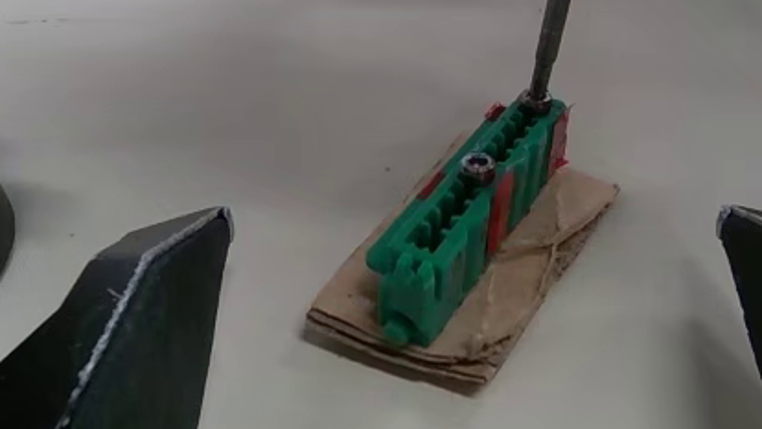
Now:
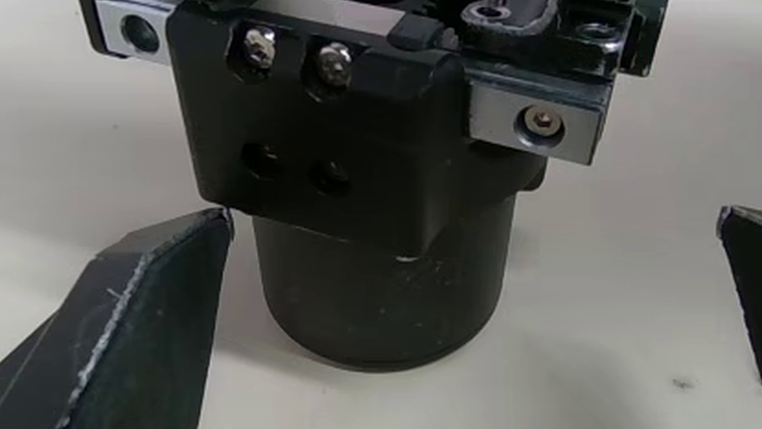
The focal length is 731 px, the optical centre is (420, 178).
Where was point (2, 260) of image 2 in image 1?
out of view
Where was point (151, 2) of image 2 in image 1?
out of view
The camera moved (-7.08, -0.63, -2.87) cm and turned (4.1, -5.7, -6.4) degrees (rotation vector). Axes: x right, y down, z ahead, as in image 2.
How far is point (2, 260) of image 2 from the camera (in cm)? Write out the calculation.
In image 1: out of view, so can't triangulate
Depth by eye ≈ 13.5 cm
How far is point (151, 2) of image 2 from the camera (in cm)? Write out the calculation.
In image 1: out of view, so can't triangulate
Depth by eye ≈ 10.0 cm
